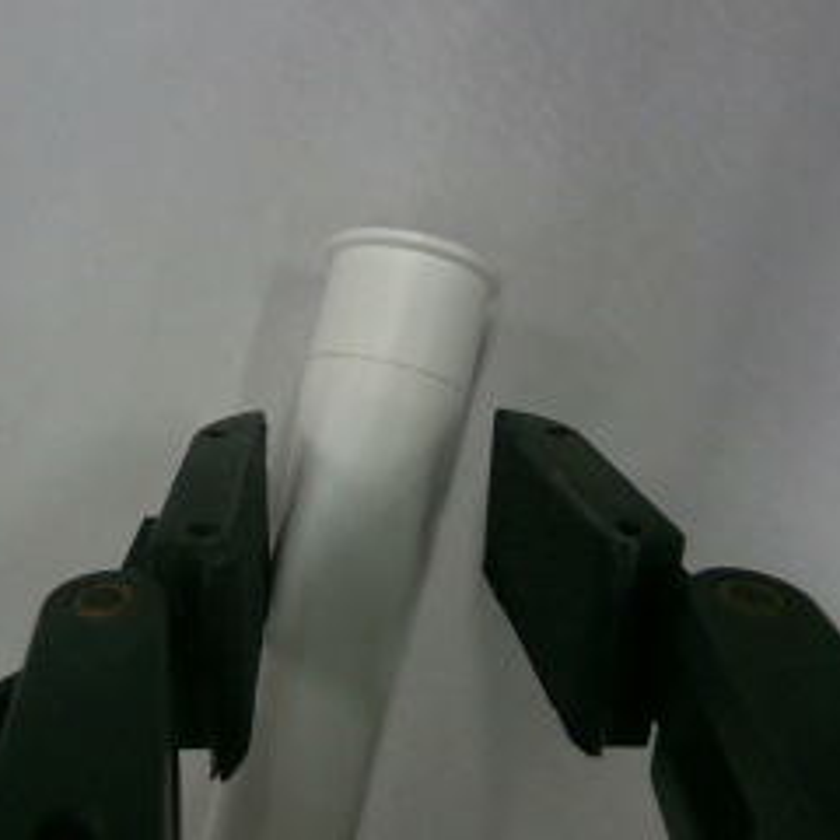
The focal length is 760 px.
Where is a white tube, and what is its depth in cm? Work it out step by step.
Position in the image: (393, 358)
Opposite edges: (281, 529), (425, 560)
Size in pixels = √((425 - 281)² + (560 - 529)²) = 147 px
Physical size ≈ 2.0 cm
Distance from the camera = focal length × physical size / size in pixels = 760 × 2.0 / 147 = 10.3 cm
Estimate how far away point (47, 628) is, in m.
0.062
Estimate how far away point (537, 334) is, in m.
0.130
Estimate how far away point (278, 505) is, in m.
0.100
